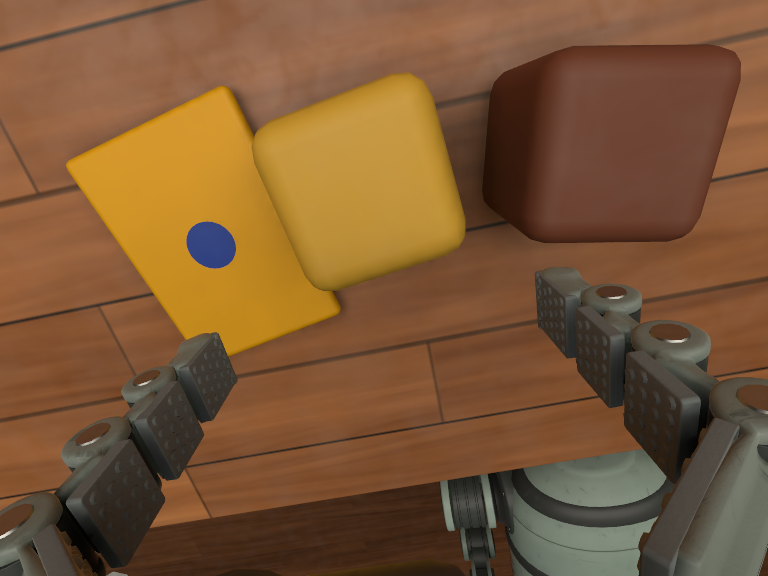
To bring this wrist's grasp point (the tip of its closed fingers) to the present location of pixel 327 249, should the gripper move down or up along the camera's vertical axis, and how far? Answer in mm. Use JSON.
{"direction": "up", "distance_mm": 34}

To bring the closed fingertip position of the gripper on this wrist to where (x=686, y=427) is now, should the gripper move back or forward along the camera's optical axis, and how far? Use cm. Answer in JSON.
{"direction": "back", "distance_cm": 7.3}

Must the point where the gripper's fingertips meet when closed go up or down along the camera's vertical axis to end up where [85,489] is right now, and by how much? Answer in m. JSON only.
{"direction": "down", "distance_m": 0.028}

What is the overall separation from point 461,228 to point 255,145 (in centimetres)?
10.4

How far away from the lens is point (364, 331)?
1.108ft

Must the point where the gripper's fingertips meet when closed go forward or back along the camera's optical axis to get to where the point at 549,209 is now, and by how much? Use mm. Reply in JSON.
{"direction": "forward", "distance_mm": 42}

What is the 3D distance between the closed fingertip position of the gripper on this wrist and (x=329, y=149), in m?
0.085

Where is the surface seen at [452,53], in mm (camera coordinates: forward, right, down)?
(260, 45, -153)

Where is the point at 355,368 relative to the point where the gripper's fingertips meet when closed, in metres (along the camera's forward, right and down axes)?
(0.203, -0.023, 0.056)

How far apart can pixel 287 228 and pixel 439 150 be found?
0.267 ft

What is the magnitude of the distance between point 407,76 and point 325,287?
10.6 centimetres

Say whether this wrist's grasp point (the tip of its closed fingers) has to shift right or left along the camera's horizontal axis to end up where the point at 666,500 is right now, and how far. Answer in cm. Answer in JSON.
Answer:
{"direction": "right", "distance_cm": 4.4}

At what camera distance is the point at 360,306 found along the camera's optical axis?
12.94 inches

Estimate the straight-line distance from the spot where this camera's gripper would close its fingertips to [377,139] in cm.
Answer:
8.5

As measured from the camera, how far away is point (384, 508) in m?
1.457

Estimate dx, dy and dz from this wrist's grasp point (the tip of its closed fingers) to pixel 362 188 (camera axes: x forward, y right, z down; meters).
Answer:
(0.035, -0.008, -0.061)

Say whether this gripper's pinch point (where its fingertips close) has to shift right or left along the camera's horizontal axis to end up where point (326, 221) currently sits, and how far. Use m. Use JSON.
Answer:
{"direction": "left", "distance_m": 0.025}

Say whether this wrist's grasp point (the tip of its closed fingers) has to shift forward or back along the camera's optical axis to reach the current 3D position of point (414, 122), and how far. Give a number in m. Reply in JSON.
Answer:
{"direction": "forward", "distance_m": 0.025}

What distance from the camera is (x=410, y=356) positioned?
348 mm

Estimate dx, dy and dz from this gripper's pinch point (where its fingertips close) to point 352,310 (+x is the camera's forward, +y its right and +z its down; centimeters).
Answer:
(18.1, -2.4, 0.4)
